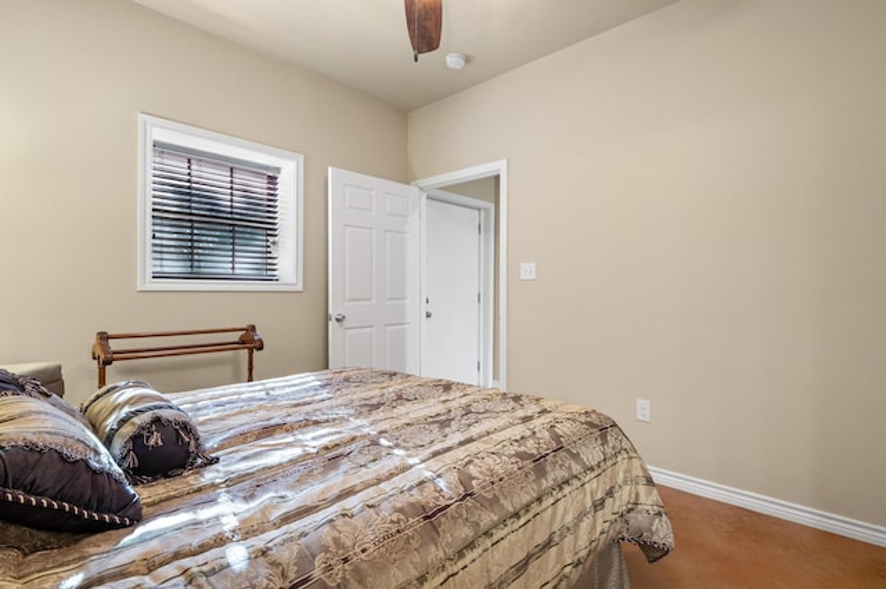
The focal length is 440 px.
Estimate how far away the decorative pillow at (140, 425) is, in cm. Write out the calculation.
Edges: (114, 384), (177, 474)
Physical size ≈ 25.9 cm
Size in pixels = √((177 - 114)² + (474 - 384)²) = 110 px
Depth = focal length · physical size / size in pixels = 440 · 25.9 / 110 = 103.6 cm
